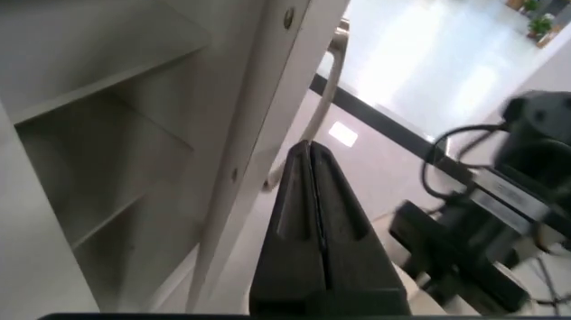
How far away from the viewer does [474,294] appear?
231 mm

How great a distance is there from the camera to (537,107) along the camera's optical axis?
24.6 cm

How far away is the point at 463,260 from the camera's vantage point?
227 millimetres

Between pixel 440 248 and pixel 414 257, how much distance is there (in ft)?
0.079

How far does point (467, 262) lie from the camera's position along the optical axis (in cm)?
22.6

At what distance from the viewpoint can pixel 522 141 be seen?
244 mm

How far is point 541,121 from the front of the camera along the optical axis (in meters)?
0.240

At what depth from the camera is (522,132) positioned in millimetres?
244

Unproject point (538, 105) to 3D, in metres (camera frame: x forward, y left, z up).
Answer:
(0.246, -0.211, 0.046)

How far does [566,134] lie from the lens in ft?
0.757

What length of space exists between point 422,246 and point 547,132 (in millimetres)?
134

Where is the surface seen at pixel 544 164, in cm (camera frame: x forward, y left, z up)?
(23.9, -21.1, -0.4)

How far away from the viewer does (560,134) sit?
0.759 feet

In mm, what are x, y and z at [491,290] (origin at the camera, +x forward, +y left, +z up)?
(219, -154, -98)
